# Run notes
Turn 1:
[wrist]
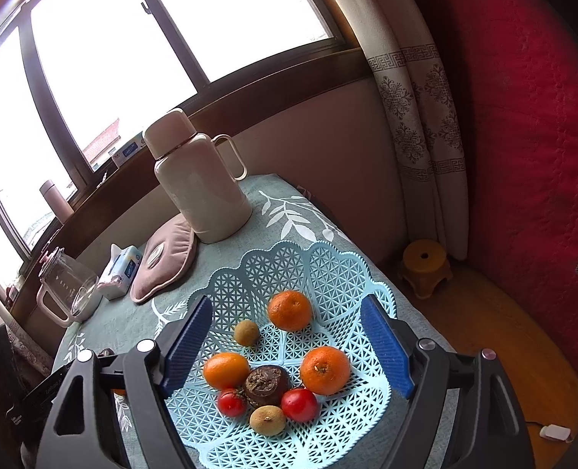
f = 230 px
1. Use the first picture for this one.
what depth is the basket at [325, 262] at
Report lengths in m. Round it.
~0.22 m.
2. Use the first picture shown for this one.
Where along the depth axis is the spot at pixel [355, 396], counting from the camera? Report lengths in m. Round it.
~0.13 m.
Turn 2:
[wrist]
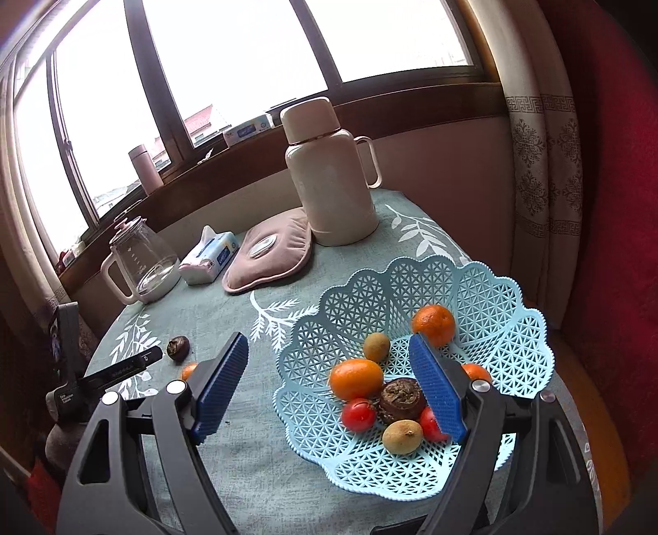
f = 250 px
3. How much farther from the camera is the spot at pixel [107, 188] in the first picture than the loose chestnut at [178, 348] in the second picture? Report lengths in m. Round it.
0.20 m.
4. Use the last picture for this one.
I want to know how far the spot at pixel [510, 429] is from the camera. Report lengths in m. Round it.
~0.06 m.
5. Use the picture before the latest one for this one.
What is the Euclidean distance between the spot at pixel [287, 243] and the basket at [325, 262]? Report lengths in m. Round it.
~0.04 m.
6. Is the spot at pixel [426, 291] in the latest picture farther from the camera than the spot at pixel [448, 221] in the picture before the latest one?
No.
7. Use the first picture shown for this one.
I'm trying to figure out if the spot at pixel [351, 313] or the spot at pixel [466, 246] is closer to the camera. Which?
The spot at pixel [351, 313].
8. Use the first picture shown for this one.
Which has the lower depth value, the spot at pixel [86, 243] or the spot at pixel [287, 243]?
The spot at pixel [287, 243].
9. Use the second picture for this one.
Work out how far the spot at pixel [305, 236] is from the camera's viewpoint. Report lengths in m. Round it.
~0.45 m.
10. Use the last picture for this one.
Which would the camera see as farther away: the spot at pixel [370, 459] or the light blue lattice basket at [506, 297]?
The light blue lattice basket at [506, 297].
